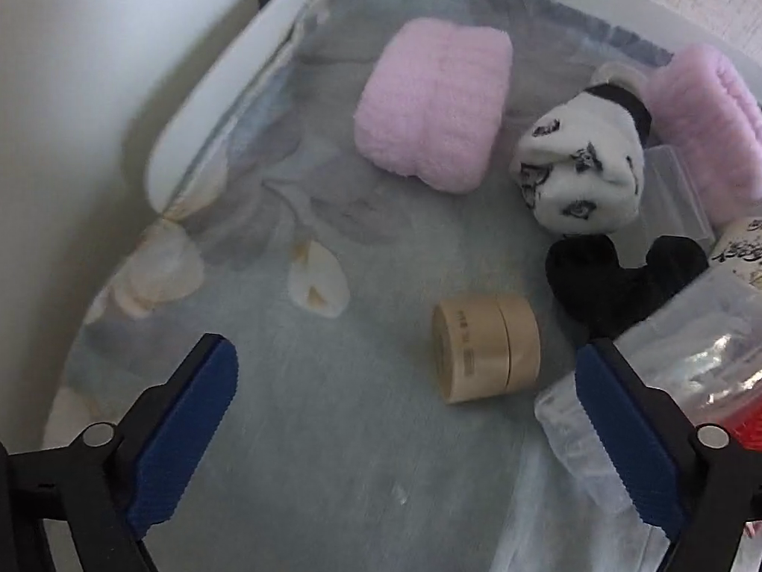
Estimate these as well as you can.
The real-world width of the wooden cylinder seen at <486, 348> is close to 3.6 cm.
